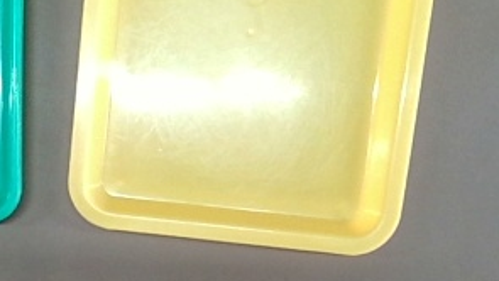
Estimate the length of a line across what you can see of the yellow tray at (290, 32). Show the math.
Actual size ~ 26.3 cm
Opposite edges: (85, 14), (425, 45)
Size in pixels = sqrt((425 - 85)**2 + (45 - 14)**2) = 341 px
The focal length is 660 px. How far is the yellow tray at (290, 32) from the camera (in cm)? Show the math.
Distance = focal length * actual size / size in pixels = 660 * 26.3 / 341 = 50.9 cm
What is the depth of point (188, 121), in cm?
53.8
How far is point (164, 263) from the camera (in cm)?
55.4
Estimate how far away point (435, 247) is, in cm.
54.7
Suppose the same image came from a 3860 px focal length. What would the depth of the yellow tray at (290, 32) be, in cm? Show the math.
Distance = focal length * actual size / size in pixels = 3860 * 26.3 / 341 = 297.7 cm
